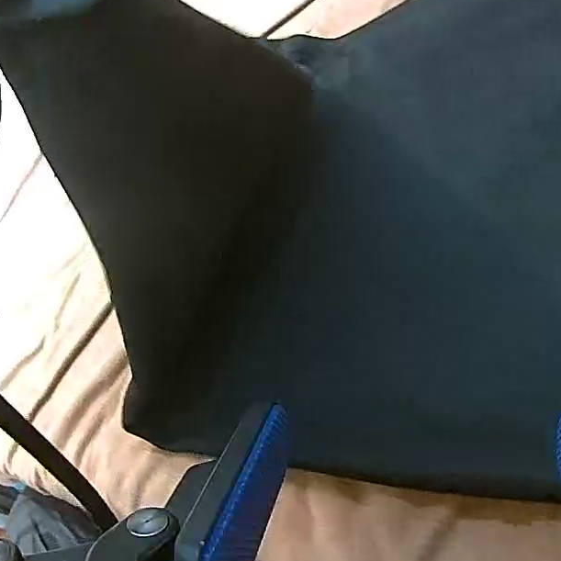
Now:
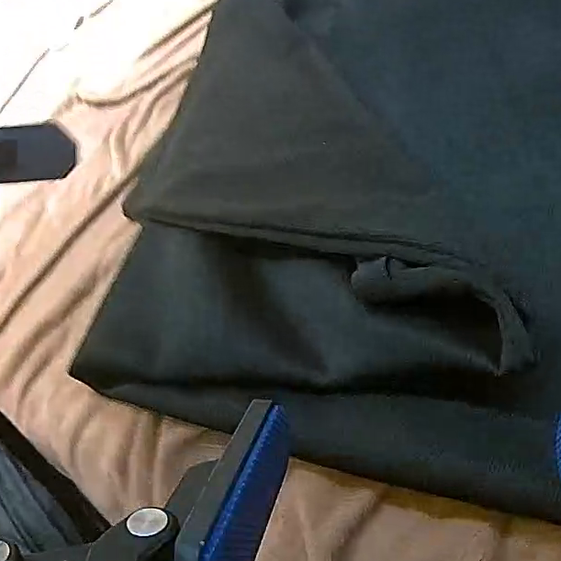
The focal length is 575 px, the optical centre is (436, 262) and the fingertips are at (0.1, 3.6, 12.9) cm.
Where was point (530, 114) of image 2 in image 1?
[550, 139]
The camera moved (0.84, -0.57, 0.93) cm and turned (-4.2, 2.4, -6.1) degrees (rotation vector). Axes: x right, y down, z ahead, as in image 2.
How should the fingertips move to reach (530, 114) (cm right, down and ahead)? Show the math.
In image 1: (550, 139)
Lens distortion: too large to triangulate
Estimated depth ≈ 22.8 cm
Right of the camera ≈ 3.9 cm
Down from the camera ≈ -6.1 cm
From the fingertips = (right, down, depth) − fingertips = (3.9, -6.1, 22.8) − (0.1, 3.6, 12.9) = (3.8, -9.7, 9.9) cm
Between the fingers? no
